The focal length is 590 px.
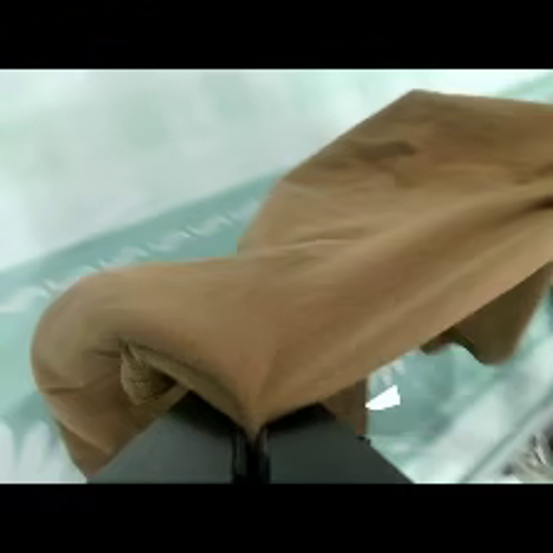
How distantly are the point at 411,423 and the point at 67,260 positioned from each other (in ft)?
1.02

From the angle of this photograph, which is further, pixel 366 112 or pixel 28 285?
pixel 366 112

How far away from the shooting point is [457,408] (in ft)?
1.75

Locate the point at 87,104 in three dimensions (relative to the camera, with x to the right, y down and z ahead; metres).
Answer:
(-0.103, -0.109, 0.357)

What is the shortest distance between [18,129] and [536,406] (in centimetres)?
54.2

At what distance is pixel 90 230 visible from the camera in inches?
13.83

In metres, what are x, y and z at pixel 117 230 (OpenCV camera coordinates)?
(-0.086, -0.034, 0.361)

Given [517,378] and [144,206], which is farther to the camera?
[517,378]

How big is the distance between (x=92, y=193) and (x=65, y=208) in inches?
0.76

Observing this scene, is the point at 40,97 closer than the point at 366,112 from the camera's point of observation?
Yes

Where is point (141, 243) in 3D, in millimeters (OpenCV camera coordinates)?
(-72, -27, 370)

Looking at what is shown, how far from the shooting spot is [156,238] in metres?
0.38

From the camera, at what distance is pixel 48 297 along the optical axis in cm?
33.4

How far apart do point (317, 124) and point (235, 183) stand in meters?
0.10

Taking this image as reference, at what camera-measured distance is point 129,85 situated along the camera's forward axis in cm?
37.4

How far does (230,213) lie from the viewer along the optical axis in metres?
0.41

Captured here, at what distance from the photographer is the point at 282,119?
1.450ft

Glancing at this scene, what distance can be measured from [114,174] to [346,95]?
21.7 cm

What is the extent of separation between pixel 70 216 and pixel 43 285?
0.04 meters

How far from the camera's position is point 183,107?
395mm

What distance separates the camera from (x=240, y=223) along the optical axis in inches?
16.28
